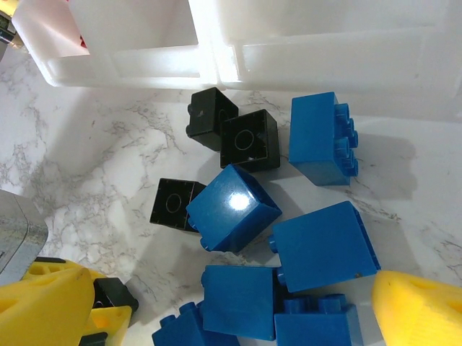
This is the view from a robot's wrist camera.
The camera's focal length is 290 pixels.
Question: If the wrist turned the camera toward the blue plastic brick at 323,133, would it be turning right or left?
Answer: Right.

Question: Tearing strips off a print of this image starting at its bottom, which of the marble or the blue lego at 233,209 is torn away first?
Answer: The blue lego.

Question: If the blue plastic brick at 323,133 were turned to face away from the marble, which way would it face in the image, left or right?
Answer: Right.

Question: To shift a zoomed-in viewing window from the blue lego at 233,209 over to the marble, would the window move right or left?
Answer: Left.

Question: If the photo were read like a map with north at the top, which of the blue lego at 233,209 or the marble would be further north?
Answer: The marble.

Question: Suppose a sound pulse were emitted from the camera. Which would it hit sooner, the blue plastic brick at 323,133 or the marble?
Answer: The blue plastic brick.

